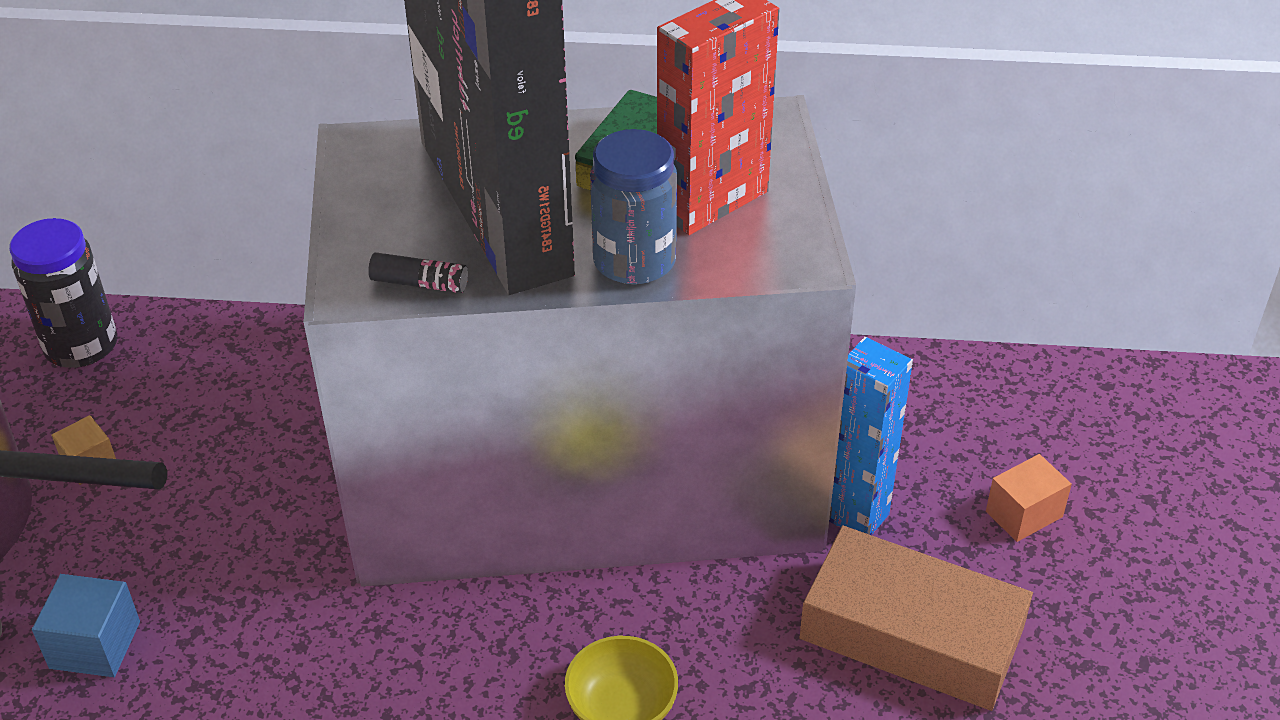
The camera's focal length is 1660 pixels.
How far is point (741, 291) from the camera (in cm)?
121.9
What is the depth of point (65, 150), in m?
1.952
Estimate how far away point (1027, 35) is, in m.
3.164
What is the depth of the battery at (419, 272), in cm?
124.1
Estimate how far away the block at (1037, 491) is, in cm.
141.7
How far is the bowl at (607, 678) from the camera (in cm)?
131.9
